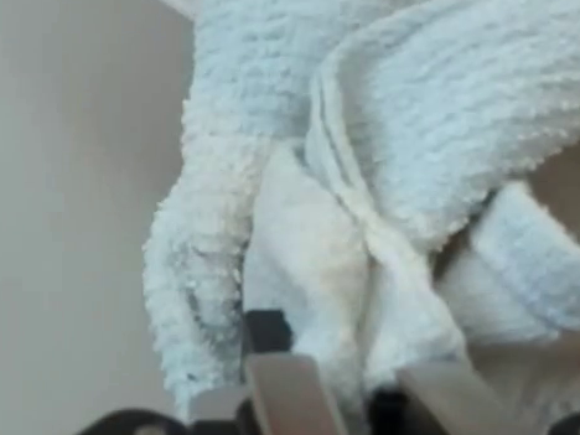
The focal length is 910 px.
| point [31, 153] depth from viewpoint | 458 millimeters |
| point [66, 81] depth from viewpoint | 471 millimeters |
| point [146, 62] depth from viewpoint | 489 millimeters |
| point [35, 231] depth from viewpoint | 453 millimeters |
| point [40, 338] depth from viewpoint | 446 millimeters |
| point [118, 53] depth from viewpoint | 484 millimeters |
